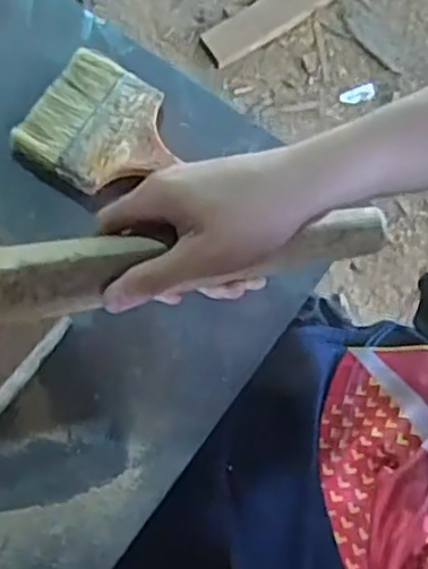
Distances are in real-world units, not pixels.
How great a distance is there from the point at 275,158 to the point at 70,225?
0.512 ft

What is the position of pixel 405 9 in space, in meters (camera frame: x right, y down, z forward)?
(0.377, -0.549, 1.556)

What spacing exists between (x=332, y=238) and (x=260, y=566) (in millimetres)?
213

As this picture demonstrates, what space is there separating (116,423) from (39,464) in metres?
0.055

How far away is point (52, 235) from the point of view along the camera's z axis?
48.8cm

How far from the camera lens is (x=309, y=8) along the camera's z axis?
1522 mm

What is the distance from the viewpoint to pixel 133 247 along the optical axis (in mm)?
423

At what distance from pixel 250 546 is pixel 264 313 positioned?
15.5 centimetres

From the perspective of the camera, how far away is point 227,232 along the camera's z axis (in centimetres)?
40.3

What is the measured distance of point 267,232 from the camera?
408 millimetres

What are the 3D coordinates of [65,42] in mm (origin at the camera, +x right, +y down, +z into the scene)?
(-110, -177, 530)

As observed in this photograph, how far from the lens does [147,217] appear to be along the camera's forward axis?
0.427 metres

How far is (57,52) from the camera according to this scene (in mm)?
527

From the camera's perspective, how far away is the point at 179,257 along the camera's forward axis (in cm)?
40.8

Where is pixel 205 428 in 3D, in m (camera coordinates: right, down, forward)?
(-0.006, 0.093, 0.464)

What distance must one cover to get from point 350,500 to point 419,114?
0.757ft

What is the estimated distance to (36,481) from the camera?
435mm

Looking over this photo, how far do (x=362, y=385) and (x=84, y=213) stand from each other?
220mm
